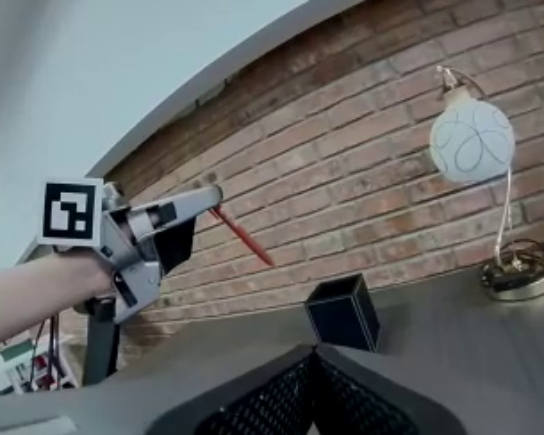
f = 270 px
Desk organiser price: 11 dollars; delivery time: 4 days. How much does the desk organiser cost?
11 dollars

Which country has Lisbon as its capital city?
Portugal

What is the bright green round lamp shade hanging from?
The round lamp shade is white, not bright green, and it hangs from a curved metal arm.

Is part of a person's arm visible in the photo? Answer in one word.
Yes

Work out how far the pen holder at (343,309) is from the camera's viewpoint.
39.4 centimetres

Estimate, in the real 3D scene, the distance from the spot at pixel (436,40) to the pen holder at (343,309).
60.2 centimetres

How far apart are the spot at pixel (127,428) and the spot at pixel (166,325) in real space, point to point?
69.7 centimetres

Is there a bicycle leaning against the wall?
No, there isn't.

